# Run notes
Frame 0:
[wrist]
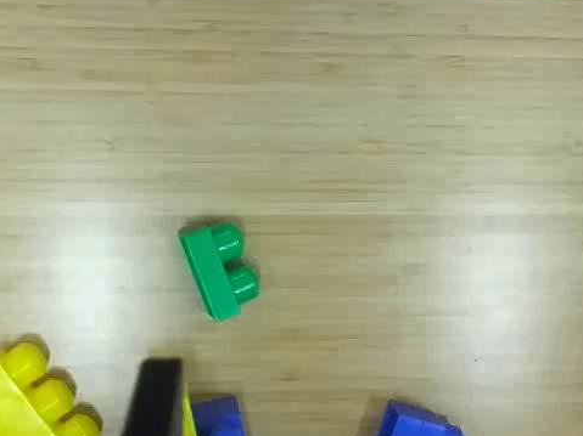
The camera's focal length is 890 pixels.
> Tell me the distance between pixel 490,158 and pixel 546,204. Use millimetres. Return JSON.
{"result_mm": 56}
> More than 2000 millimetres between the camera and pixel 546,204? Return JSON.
{"result": false}
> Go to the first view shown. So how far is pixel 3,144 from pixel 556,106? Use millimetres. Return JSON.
{"result_mm": 383}
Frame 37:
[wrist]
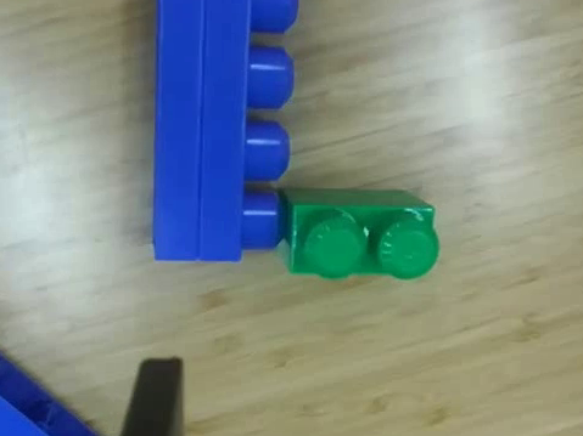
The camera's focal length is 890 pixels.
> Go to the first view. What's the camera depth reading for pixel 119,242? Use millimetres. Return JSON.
{"result_mm": 615}
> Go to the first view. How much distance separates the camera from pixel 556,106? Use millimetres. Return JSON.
{"result_mm": 644}
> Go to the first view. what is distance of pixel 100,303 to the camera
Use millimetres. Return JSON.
{"result_mm": 620}
